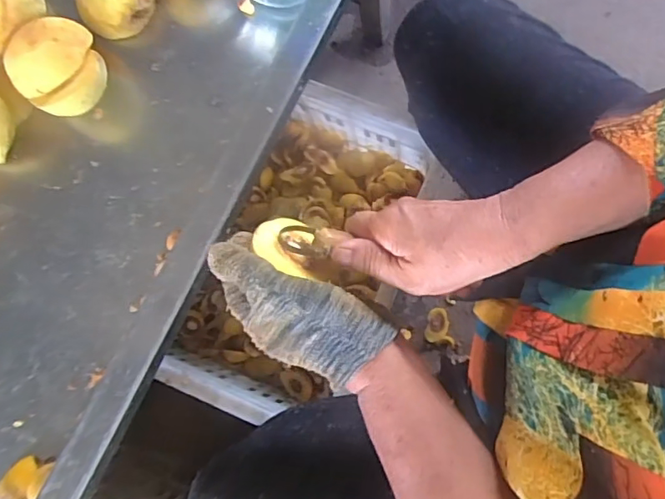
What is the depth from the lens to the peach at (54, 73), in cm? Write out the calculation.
Edges: (3, 66), (106, 66)
True size parallel to the image plane ≈ 8.6 cm
Apparent size = 106 - 3 = 103 px
Focal length ≈ 520 px
Depth = focal length × true size / apparent size = 520 × 8.6 / 103 = 43.4 cm
